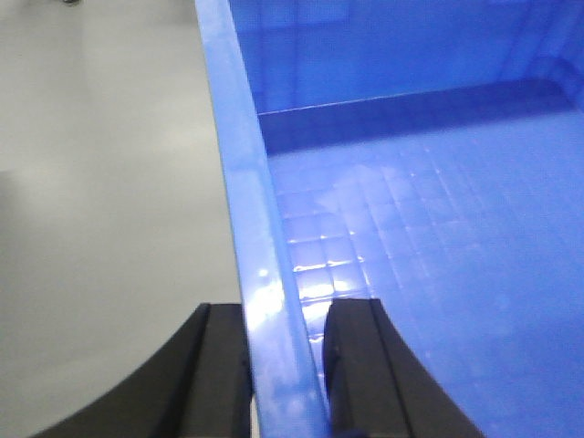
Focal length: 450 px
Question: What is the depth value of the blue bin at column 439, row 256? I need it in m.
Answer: 0.302 meters

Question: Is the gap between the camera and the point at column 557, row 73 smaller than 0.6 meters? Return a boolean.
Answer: true

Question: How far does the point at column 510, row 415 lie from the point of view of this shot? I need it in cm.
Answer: 25.2 centimeters

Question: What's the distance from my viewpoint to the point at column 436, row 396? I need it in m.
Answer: 0.078 meters

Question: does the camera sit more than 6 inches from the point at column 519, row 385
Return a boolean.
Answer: true

